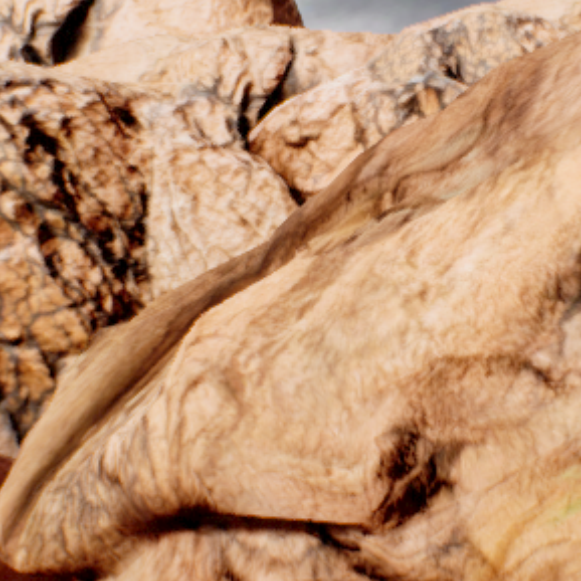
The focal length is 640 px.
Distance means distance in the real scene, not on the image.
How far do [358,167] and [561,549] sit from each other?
630 centimetres

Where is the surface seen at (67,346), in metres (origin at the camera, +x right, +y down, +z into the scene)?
(-9.39, 2.24, 31.39)

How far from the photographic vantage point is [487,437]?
6033 millimetres

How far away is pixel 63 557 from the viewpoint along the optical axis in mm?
9450

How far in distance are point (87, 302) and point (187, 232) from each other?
6.75 m

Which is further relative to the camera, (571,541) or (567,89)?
(567,89)

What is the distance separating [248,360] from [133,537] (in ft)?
12.5

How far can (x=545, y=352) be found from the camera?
222 inches

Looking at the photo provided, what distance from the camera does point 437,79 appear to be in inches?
1440

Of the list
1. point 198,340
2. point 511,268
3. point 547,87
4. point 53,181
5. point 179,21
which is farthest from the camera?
point 179,21

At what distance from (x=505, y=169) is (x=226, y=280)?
7.10 metres

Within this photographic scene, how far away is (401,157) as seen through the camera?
955 centimetres

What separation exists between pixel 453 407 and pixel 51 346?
27804 mm

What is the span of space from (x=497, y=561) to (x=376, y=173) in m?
5.71

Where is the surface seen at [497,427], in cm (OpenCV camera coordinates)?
(197, 128, 598)

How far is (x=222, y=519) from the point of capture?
730cm

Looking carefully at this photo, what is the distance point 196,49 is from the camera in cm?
4150

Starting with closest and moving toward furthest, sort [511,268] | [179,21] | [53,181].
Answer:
[511,268] → [53,181] → [179,21]

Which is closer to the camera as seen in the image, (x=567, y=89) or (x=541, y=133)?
(x=541, y=133)

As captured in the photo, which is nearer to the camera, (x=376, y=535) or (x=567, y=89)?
(x=376, y=535)

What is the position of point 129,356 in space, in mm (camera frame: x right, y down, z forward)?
(-2394, 969, 11026)

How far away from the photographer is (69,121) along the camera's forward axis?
1333 inches

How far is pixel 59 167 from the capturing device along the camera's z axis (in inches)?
1301
